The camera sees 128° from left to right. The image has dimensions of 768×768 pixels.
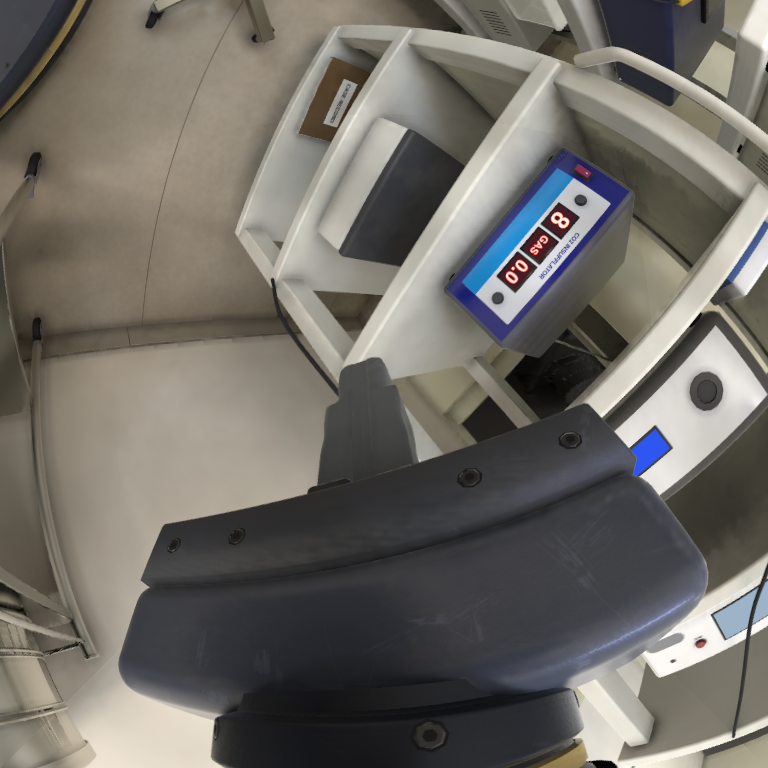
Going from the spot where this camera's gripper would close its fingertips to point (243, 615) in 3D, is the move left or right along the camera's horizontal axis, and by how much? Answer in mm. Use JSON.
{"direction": "left", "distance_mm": 17}

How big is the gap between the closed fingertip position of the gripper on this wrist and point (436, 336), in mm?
477

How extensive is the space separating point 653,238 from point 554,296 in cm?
42.8

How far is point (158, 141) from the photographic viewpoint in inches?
20.54

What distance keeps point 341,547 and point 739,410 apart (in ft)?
1.306

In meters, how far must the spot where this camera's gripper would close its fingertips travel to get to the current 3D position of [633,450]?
0.321

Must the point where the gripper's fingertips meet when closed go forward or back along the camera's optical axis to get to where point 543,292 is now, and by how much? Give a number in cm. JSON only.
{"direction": "forward", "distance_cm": 23.6}

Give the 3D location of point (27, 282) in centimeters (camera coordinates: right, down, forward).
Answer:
(-89.7, -25.5, 49.9)

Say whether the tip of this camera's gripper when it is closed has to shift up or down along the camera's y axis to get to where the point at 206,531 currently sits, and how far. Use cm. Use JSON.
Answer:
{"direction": "down", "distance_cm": 3.7}

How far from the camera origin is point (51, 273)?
21.37 inches

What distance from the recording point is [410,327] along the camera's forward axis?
529 millimetres

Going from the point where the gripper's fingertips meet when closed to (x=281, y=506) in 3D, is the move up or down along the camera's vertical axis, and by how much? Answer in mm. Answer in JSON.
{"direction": "down", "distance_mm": 29}

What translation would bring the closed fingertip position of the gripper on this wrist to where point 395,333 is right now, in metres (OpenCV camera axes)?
(0.025, -0.074, 0.359)

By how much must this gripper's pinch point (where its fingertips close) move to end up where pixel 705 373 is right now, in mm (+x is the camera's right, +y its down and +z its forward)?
(327, -8, 79)

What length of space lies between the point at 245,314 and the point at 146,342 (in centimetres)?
38.1

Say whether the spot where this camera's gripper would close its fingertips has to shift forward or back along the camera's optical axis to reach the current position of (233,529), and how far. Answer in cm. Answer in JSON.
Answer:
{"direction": "back", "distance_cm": 8.9}

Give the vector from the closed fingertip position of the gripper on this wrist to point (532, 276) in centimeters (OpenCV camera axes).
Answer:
(19.8, -13.6, 24.2)

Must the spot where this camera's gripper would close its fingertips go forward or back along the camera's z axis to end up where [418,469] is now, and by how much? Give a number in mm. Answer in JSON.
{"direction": "back", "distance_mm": 90}

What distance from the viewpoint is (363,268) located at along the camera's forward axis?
778mm

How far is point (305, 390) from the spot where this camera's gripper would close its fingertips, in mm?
941
